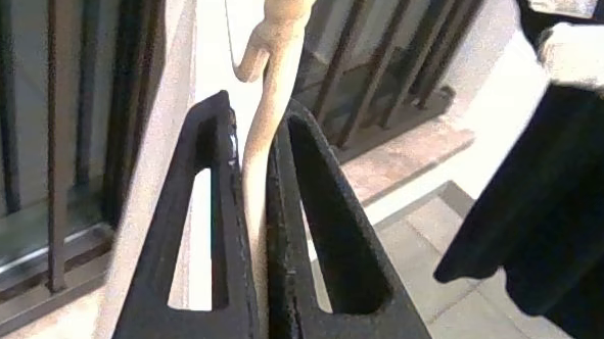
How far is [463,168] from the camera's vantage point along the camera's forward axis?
1.744 m

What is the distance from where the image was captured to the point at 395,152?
1.595m

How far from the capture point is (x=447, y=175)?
169.7cm

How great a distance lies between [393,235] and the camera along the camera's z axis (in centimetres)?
167.7

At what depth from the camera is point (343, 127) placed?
1409 mm
